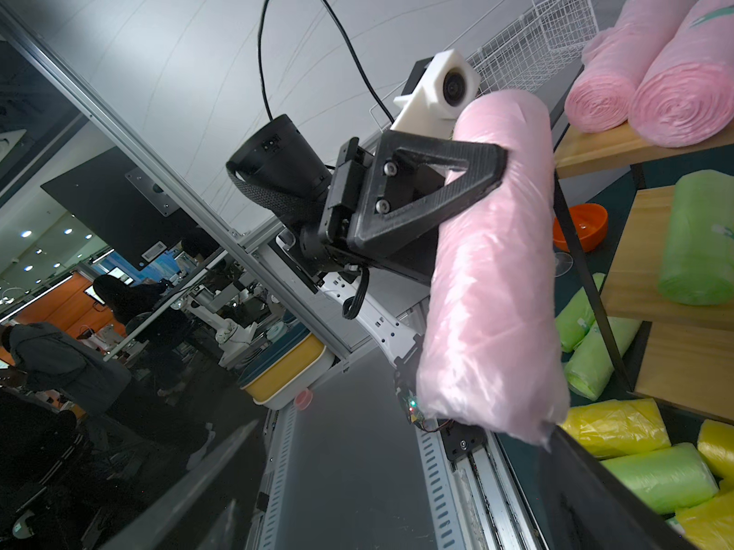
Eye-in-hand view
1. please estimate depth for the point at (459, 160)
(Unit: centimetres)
The depth is 13.6 cm.
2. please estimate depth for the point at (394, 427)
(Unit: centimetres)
The depth is 60.1 cm.
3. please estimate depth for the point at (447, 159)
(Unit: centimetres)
The depth is 14.2 cm.
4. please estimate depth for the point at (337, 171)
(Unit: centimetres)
The depth is 20.6 cm.
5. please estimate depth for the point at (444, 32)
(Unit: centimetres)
The depth is 58.0 cm.
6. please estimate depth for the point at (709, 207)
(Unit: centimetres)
The depth is 27.4 cm.
